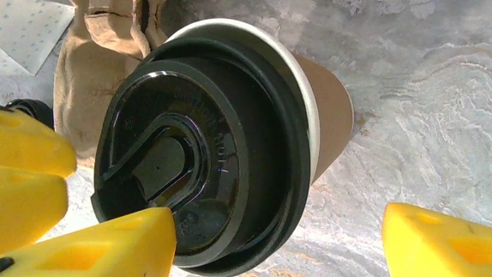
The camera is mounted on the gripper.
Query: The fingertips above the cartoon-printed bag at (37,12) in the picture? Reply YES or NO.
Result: NO.
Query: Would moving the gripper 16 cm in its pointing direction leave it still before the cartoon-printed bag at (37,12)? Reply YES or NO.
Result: YES.
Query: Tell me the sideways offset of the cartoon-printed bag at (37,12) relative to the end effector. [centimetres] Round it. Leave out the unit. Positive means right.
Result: -22
